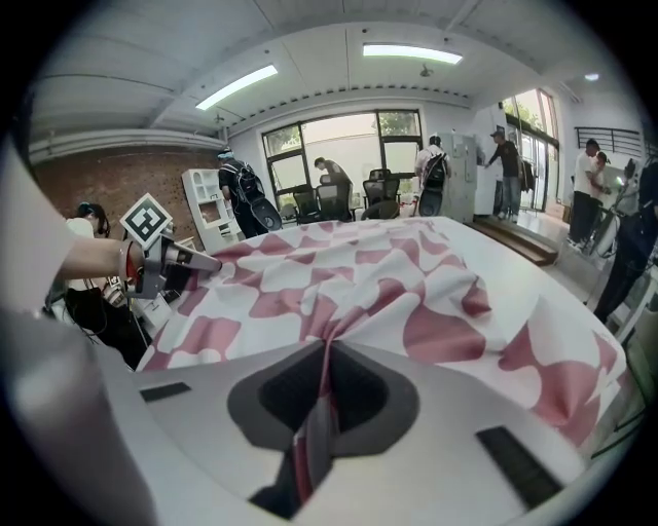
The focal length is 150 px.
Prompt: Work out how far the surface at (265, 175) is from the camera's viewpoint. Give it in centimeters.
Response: 310.8

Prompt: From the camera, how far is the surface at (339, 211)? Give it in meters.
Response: 2.246

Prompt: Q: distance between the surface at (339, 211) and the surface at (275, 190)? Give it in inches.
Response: 84.2

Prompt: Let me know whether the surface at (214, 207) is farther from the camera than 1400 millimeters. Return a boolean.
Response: true

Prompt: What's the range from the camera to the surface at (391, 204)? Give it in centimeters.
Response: 185.0

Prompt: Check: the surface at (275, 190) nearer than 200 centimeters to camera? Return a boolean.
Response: false

